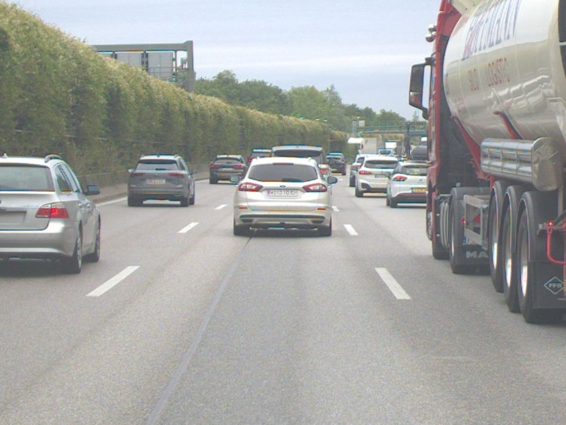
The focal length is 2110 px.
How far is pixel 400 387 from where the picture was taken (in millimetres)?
13757

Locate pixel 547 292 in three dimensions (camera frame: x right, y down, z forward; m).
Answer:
(2.35, 0.70, 18.75)

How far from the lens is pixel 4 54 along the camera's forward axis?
1744 inches

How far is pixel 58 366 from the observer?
48.2 feet

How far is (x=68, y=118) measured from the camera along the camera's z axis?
2256 inches

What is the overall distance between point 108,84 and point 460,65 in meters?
38.5

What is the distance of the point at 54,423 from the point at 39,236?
1246 centimetres

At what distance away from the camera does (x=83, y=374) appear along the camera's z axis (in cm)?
1445

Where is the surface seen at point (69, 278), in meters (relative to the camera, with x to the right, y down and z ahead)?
(-2.50, 0.77, 24.83)

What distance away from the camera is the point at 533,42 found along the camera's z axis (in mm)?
19579

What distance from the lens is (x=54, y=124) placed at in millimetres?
55860

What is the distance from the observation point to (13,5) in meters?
47.0

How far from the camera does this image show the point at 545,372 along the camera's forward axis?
48.4ft

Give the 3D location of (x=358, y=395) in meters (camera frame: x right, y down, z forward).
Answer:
(0.47, 1.14, 13.33)

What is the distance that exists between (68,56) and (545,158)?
38403 mm

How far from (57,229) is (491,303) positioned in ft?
18.3
